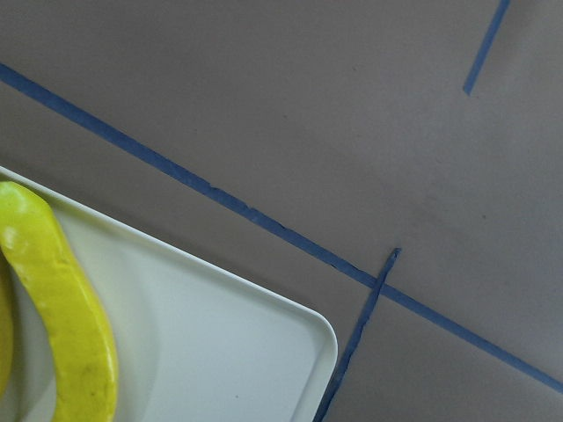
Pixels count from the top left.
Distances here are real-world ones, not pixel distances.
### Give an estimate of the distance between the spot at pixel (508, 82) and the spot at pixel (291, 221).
Roughly 27.6 centimeters

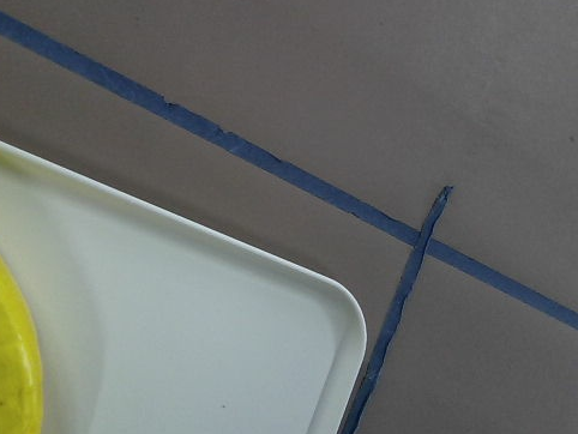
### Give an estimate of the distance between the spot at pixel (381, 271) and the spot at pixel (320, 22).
Roughly 14.6 centimeters

